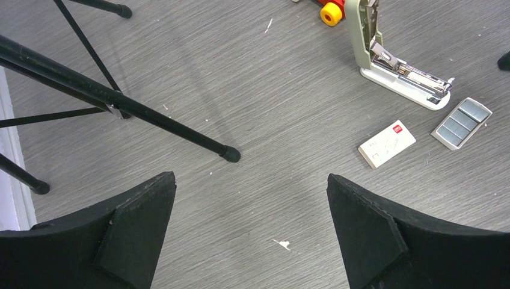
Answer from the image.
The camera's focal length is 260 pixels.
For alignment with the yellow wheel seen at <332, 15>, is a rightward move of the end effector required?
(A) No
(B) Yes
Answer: B
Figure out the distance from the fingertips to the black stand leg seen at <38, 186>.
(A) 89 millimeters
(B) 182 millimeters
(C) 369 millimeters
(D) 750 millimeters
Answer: C
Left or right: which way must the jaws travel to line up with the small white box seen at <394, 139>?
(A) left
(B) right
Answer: B
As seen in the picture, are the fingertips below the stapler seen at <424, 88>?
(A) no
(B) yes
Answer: B
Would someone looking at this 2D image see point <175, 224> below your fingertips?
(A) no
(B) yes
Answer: B
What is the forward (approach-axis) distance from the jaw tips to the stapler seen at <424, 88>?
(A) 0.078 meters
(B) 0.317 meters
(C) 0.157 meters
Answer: C
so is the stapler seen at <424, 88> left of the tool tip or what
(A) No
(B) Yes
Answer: A
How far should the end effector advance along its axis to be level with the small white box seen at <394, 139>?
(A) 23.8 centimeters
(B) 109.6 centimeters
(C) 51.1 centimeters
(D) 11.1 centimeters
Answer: D
